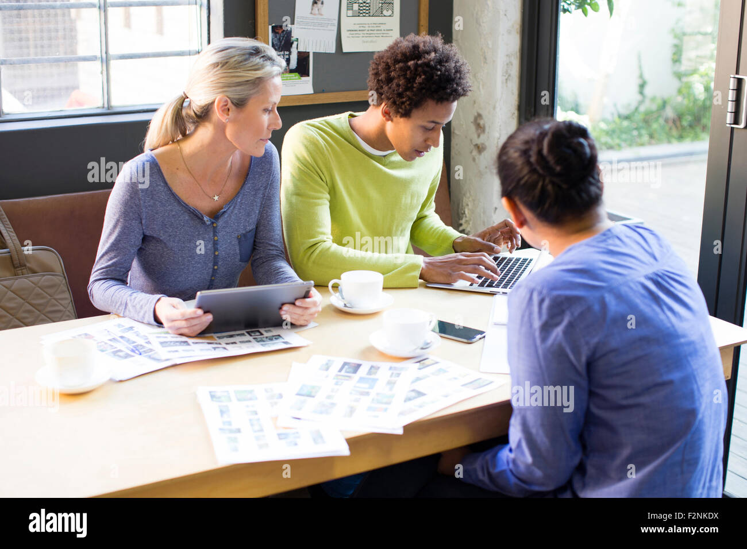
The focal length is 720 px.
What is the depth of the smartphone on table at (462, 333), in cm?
174.9
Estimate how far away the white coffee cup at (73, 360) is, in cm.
141.9
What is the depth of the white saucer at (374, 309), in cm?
189.3
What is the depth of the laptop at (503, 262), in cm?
212.3
